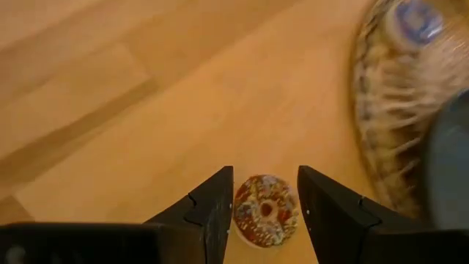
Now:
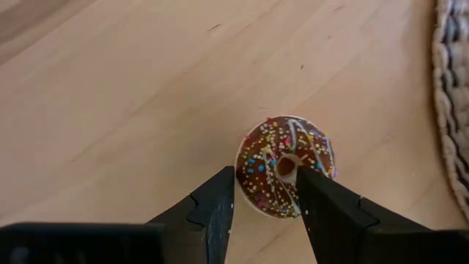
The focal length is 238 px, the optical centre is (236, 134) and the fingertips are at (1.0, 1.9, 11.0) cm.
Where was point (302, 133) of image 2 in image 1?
[273, 184]
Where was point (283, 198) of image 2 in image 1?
[267, 231]
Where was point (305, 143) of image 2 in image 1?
[276, 190]
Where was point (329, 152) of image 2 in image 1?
[292, 195]
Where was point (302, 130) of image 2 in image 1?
[273, 182]
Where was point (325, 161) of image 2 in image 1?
[291, 201]
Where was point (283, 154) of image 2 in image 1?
[262, 200]
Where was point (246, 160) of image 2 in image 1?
[238, 207]
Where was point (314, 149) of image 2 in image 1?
[282, 194]
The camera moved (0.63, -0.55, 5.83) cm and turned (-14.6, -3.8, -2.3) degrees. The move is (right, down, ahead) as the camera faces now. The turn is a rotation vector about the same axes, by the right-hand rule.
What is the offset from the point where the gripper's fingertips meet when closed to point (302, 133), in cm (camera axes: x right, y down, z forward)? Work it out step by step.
Match in image 1: (273, 184)
Lens distortion: small
With the camera's turn undone = (273, 184) rotated by (14.6, 3.8, 2.3) degrees = (288, 125)
Parallax in x = 288 - 302 = -14 px
Pixels from centre = 288 - 236 = 52 px
Depth = (focal length * move right - pixels from centre * move ahead) / parallax = (238 * 0.63 - 52 * 5.83) / (-14) = (149.94 - 303.16) / (-14) = -153.22 / (-14) = 10.9 cm
Right of the camera = (x - centre x) * depth / focal length = (302 - 236) * 10.9 / 238 = 3.0 cm
Down from the camera = (y - centre y) * depth / focal length = (133 - 134) * 10.9 / 238 = 0.0 cm
From the fingertips = (right, down, depth) - fingertips = (3.0, 0.0, 10.9) - (1.0, 1.9, 11.0) = (2.0, -1.9, -0.1) cm
Between the fingers? no
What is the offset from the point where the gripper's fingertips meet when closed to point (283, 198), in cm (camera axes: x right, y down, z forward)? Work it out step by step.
Match in image 1: (267, 231)
Lens distortion: small
With the camera's turn undone = (267, 231) rotated by (14.6, 3.8, 2.3) degrees = (278, 168)
Parallax in y = 168 - 198 = -30 px
Pixels from centre = 168 - 134 = 34 px
Depth = (focal length * move down - pixels from centre * move ahead) / parallax = (238 * (-0.55) - 34 * 5.83) / (-30) = (-130.9 - 198.22) / (-30) = -329.12 / (-30) = 11.0 cm
Right of the camera = (x - centre x) * depth / focal length = (283 - 236) * 11.0 / 238 = 2.2 cm
Down from the camera = (y - centre y) * depth / focal length = (198 - 134) * 11.0 / 238 = 3.0 cm
From the fingertips = (right, down, depth) - fingertips = (2.2, 3.0, 11.0) - (1.0, 1.9, 11.0) = (1.2, 1.1, 0.0) cm
Between the fingers? maybe
